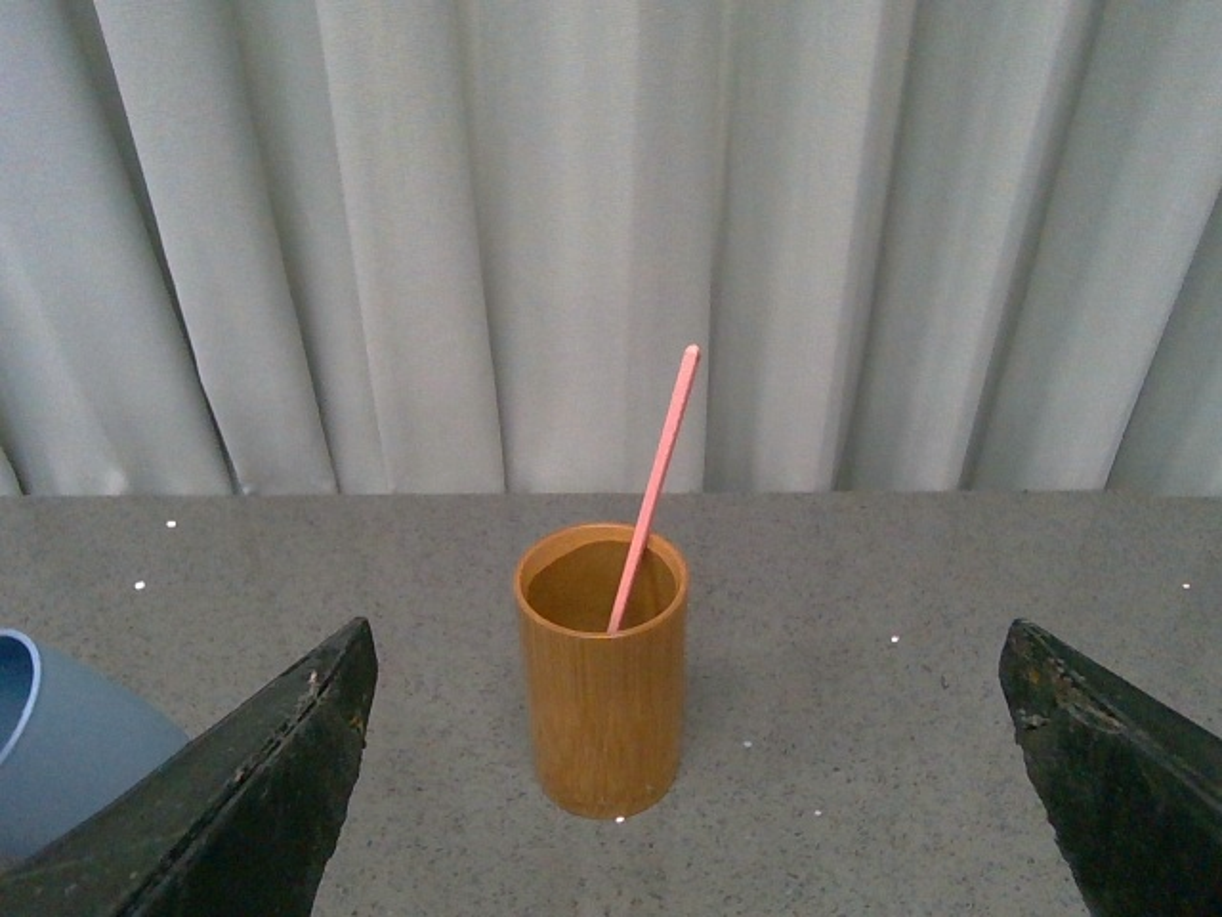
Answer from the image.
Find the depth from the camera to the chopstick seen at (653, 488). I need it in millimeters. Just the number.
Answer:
368
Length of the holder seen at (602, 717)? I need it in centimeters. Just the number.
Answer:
14.6
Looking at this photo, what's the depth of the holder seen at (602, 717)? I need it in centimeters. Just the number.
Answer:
34.3
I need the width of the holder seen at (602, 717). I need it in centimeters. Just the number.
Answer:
7.4
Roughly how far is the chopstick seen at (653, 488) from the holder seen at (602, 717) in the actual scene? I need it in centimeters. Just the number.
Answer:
10.9
